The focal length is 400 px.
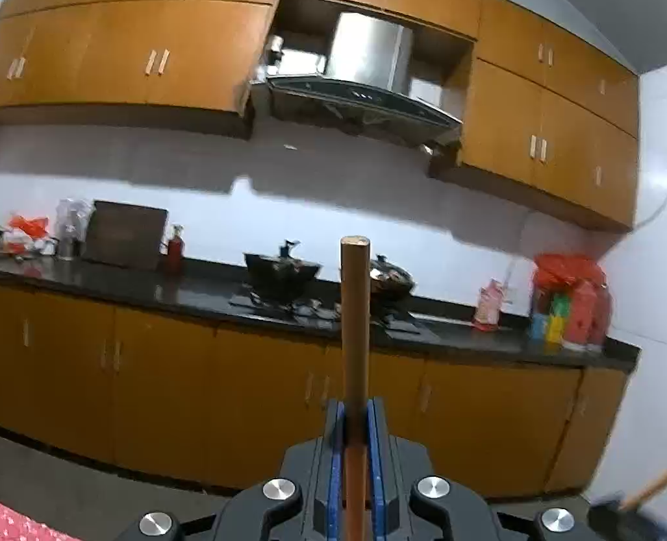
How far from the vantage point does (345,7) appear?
153.0 cm

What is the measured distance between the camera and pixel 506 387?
1477mm

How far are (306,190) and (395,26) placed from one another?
2.959 feet

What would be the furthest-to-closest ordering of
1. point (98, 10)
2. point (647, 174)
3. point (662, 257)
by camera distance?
point (647, 174) > point (662, 257) > point (98, 10)

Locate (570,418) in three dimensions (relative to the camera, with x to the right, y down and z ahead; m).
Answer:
(1.105, 0.673, 1.540)

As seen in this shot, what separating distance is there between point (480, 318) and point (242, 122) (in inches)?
58.20

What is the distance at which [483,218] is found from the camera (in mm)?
2025

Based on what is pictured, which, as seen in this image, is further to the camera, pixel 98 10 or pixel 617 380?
pixel 617 380

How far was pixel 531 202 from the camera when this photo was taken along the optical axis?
1.91 m

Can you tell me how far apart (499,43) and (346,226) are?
1.20 metres

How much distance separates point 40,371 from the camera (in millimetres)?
1233

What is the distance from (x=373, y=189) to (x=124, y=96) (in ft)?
4.09

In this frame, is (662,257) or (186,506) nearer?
(186,506)

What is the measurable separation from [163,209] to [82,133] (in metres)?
0.68

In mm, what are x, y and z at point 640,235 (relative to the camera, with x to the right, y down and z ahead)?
(1638, -236, 1696)

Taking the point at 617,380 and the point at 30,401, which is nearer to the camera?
the point at 30,401

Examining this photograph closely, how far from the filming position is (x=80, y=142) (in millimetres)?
1740

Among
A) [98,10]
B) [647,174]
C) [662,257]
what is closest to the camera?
[98,10]

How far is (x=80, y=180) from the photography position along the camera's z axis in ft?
5.75

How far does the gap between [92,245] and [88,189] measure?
310 mm

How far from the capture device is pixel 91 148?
5.747ft

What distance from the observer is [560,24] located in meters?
1.65

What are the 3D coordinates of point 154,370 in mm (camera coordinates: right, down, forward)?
(-640, 343, 1297)
